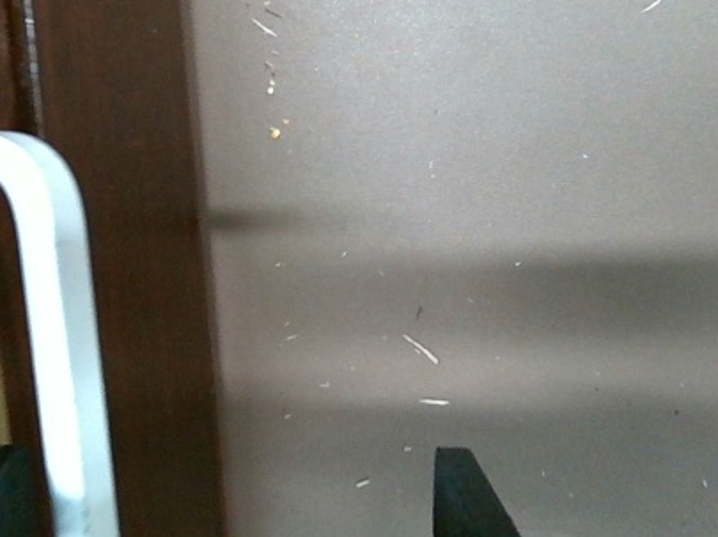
Tell me how to nudge the arm so it's aiming right at the handle at <64, 360>. In cm, please. Use signs: + is left and up.
Answer: +3.0, +3.5
